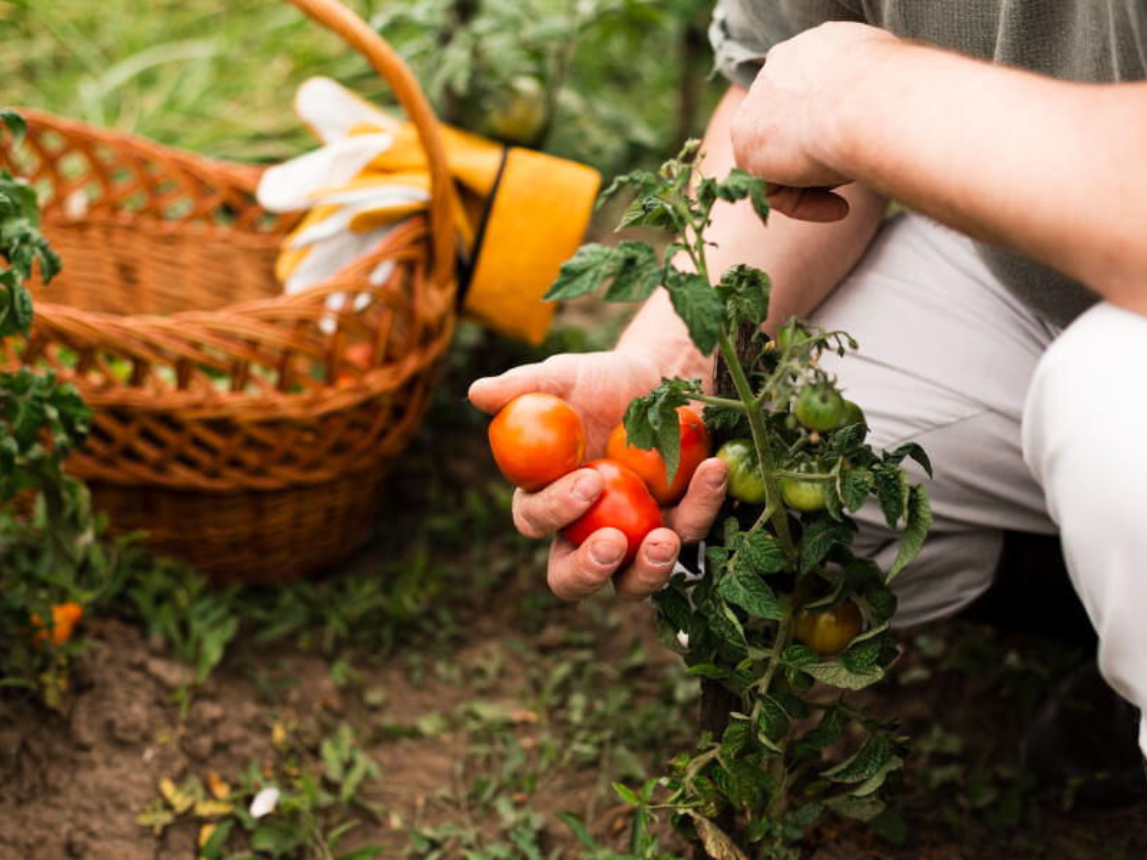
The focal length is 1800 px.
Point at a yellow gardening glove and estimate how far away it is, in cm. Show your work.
Pixel: (397, 187)
Edge pixels: (268, 169), (575, 247)
Apparent size = √((575 − 268)² + (247 − 169)²) = 317 px
True size ≈ 24.5 cm
Depth = focal length × true size / apparent size = 1800 × 24.5 / 317 = 139.1 cm
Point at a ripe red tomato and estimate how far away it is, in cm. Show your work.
Pixel: (618, 508)
Edge pixels: (622, 564), (627, 467)
Apparent size = √((627 − 622)² + (564 − 467)²) = 97 px
True size ≈ 5.0 cm
Depth = focal length × true size / apparent size = 1800 × 5.0 / 97 = 92.8 cm
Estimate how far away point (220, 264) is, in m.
1.57
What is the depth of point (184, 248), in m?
1.57
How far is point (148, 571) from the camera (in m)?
1.34
